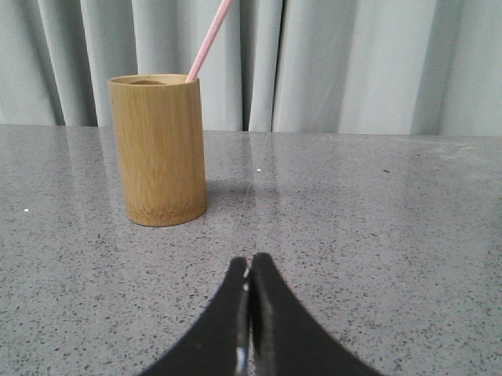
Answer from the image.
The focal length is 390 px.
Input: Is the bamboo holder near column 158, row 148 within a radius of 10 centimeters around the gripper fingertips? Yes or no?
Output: no
